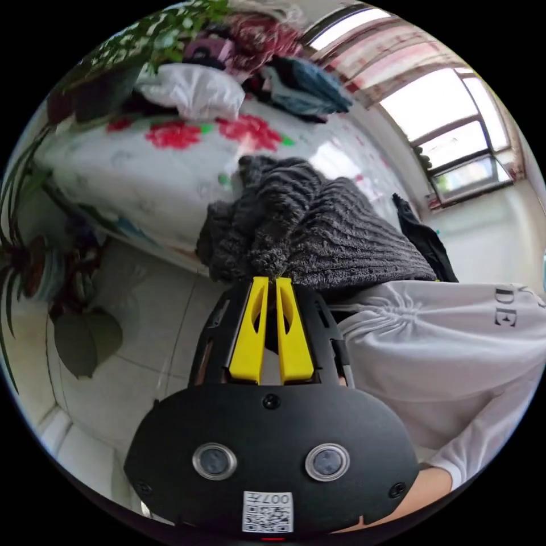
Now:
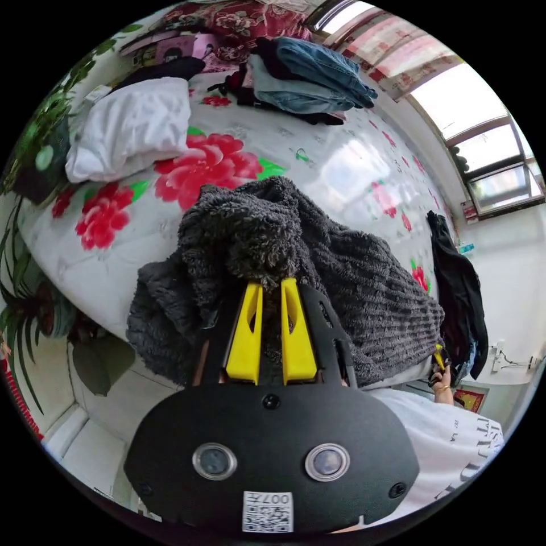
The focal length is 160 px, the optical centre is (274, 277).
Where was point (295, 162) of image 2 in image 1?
[300, 143]
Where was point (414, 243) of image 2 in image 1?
[383, 214]
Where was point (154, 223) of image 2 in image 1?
[221, 149]
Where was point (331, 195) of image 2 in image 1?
[323, 166]
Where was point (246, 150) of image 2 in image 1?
[272, 129]
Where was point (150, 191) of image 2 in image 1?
[215, 133]
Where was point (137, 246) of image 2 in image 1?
[209, 157]
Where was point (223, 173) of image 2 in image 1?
[262, 137]
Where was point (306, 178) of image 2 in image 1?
[308, 153]
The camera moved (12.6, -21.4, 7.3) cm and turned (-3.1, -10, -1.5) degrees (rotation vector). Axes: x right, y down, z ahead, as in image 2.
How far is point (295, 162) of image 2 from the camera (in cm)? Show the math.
Same point in image 1: (300, 143)
Lens distortion: too large to triangulate
Estimated depth ≈ 30.9 cm
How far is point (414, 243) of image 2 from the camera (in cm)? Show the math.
Same point in image 1: (383, 214)
Lens distortion: too large to triangulate
Estimated depth ≈ 49.3 cm
